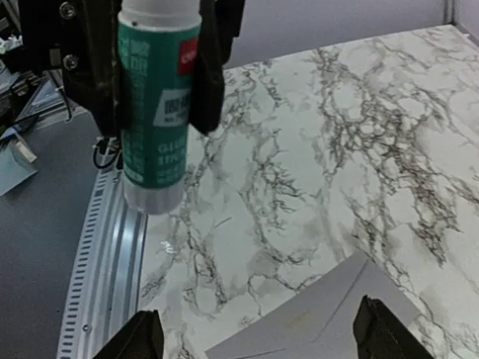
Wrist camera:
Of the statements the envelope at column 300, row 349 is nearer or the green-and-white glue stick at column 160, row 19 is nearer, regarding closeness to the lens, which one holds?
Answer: The green-and-white glue stick is nearer.
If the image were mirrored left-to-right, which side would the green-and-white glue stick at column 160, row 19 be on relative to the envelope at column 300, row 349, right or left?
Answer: Right.
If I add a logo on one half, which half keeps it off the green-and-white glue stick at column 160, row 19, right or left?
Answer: Right.
